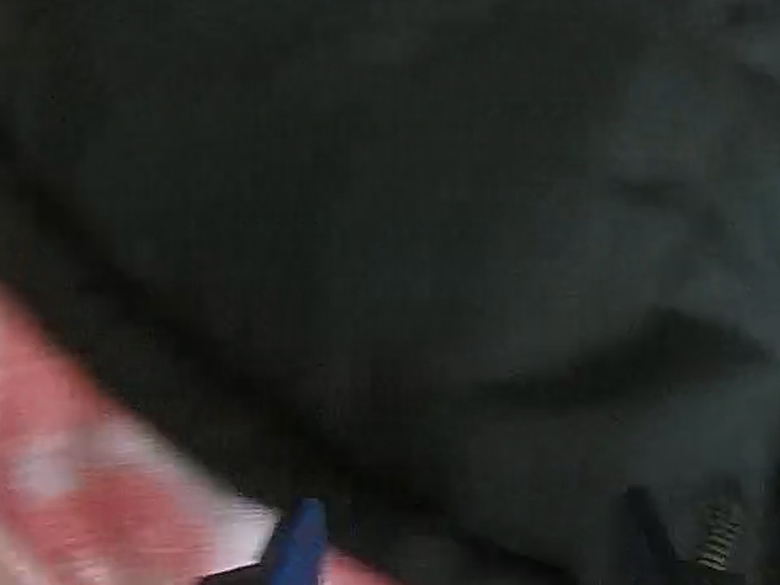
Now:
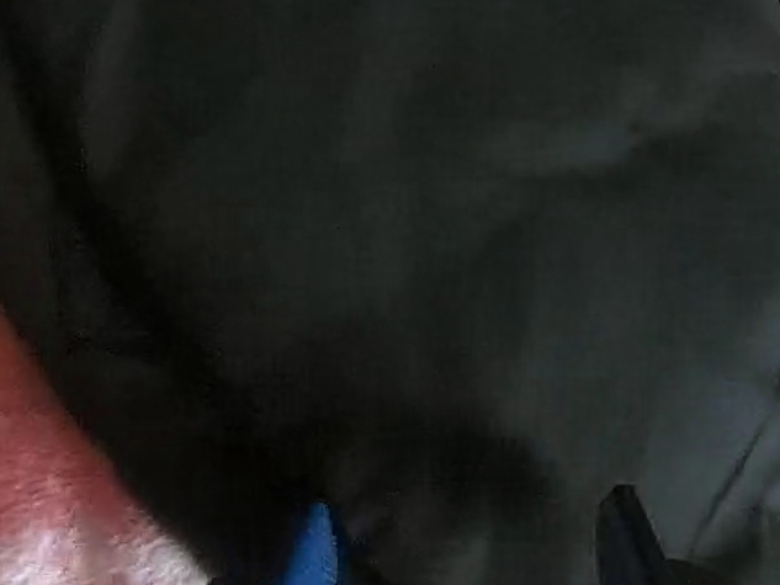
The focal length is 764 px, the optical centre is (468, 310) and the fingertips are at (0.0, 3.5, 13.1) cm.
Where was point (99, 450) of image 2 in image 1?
[107, 379]
